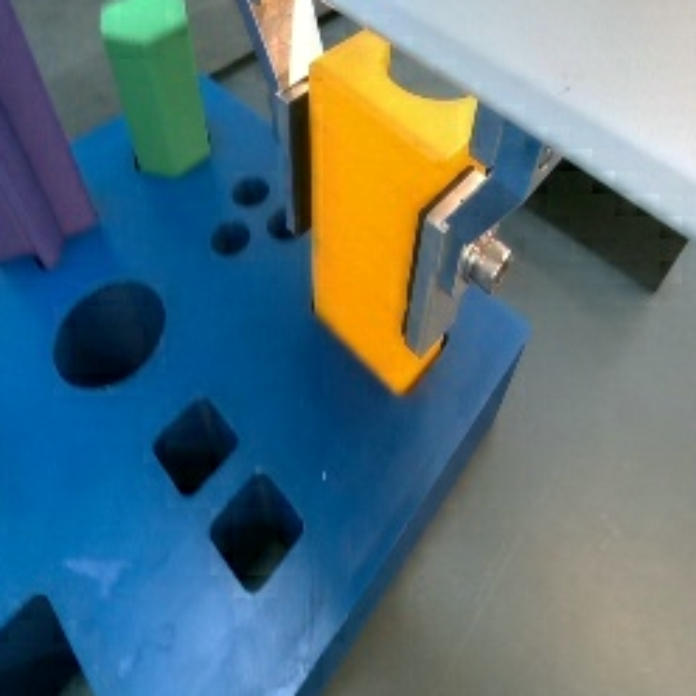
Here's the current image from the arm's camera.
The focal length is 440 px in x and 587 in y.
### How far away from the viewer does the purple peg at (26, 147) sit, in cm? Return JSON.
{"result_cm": 16}

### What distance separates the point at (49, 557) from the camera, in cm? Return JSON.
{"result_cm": 13}

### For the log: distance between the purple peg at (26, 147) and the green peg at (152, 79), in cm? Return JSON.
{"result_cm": 5}

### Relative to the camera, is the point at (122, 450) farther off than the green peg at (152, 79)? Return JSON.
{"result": false}

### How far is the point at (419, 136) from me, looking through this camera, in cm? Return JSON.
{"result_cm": 11}

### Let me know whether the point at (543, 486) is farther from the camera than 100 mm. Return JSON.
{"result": true}

